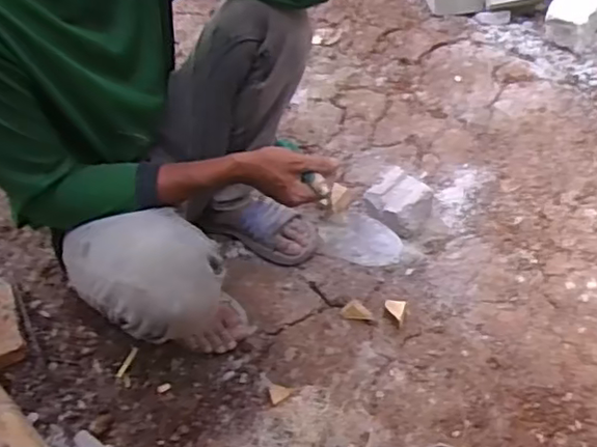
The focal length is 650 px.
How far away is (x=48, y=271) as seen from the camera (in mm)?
1340

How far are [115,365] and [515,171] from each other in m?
0.847

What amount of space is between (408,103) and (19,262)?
34.73 inches

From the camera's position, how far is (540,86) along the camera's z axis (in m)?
1.381

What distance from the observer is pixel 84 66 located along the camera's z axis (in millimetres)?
954

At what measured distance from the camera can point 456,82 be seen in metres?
1.460

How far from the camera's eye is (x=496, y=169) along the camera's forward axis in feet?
4.255

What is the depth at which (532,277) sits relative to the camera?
3.614ft

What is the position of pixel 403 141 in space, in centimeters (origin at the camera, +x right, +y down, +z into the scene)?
(23.2, -17.9, 140.0)

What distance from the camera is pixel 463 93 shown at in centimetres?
142.7

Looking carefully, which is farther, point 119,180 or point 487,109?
point 487,109

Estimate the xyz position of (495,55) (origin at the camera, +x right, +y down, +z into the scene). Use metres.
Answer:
(0.465, -0.396, 1.483)

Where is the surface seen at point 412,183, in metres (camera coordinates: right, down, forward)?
(0.221, -0.077, 1.222)

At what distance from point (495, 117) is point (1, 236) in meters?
1.055

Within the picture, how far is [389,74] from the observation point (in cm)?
154.7

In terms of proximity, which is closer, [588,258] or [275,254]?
[588,258]

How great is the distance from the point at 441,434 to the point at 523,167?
0.602 meters

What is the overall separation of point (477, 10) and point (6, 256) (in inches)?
47.71

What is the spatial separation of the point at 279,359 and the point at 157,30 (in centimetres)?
56.2

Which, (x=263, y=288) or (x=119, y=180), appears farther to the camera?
(x=263, y=288)

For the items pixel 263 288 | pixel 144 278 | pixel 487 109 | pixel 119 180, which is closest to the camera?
pixel 144 278

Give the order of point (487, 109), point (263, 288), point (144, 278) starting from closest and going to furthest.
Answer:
point (144, 278)
point (263, 288)
point (487, 109)

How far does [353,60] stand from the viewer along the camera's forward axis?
162.6 cm
